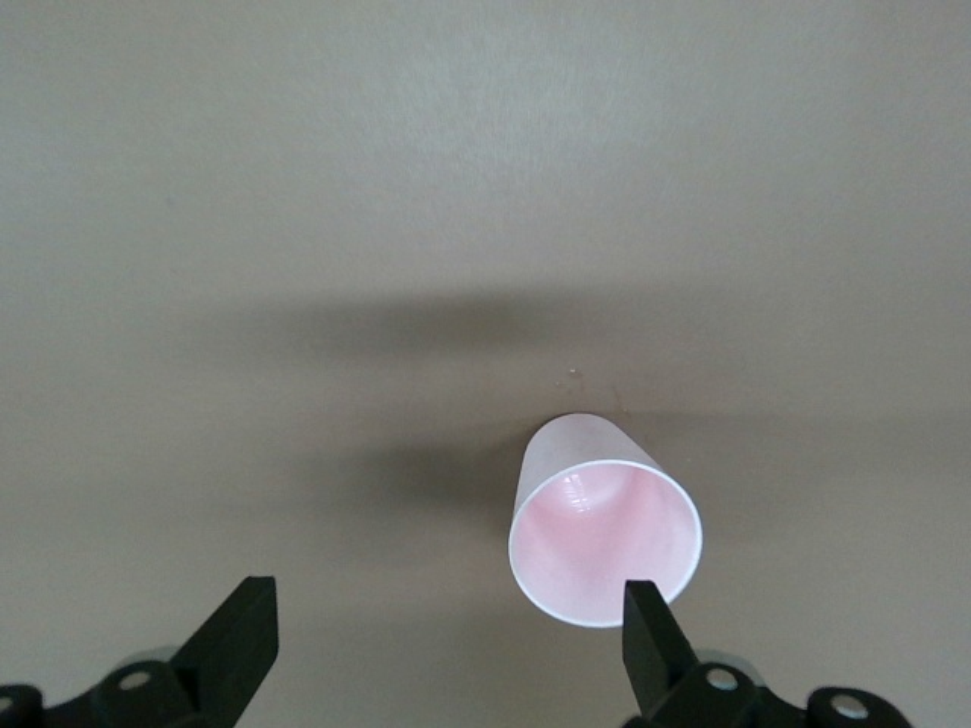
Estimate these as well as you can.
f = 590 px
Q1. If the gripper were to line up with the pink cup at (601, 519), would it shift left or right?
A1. right

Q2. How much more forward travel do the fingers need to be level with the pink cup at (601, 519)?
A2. 13.4 centimetres

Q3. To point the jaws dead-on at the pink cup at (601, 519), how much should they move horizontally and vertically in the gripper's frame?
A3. 6.7 centimetres to the right / 2.5 centimetres down

